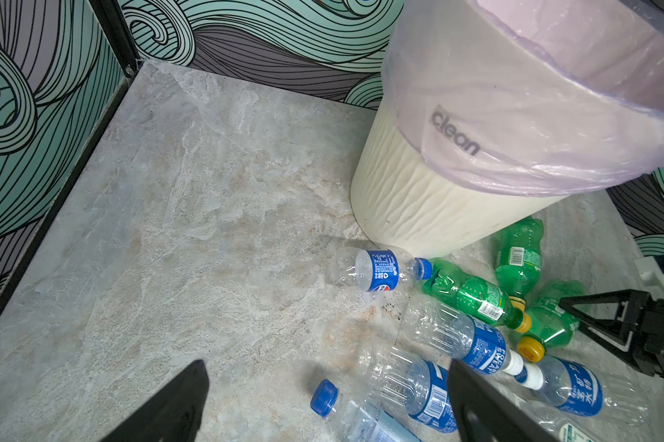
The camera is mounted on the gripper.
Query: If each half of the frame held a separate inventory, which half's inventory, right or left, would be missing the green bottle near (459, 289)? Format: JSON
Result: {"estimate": "left"}
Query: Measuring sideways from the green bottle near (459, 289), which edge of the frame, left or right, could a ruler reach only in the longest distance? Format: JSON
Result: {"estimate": "left"}
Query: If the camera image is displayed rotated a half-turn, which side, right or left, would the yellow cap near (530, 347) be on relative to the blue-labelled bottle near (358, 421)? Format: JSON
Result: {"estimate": "left"}
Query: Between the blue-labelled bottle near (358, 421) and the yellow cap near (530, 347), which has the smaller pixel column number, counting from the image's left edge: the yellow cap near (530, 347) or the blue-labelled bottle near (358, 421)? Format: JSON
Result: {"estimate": "the blue-labelled bottle"}
